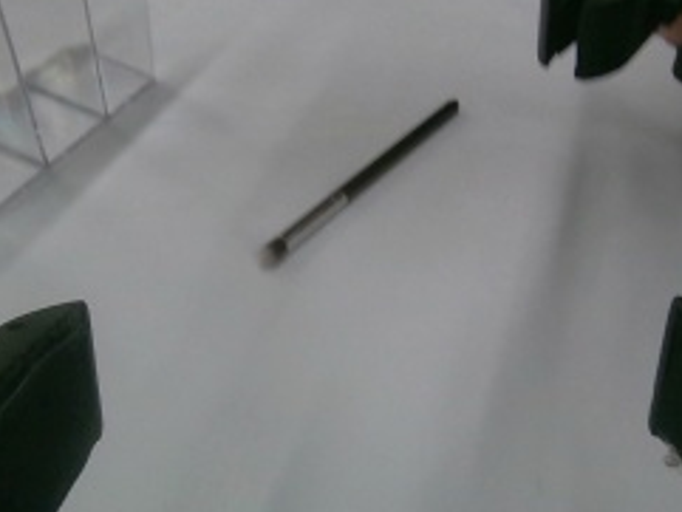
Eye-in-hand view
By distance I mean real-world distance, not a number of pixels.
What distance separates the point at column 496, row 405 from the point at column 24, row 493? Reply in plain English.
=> About 180 millimetres apart.
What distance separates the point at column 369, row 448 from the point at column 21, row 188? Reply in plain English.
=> About 180 millimetres apart.
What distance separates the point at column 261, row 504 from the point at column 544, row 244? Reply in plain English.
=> About 169 millimetres apart.
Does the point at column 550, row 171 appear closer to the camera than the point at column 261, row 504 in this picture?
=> no
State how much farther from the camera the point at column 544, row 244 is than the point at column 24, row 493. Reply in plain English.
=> It's 210 millimetres farther away.
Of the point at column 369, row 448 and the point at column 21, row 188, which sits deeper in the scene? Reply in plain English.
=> the point at column 21, row 188
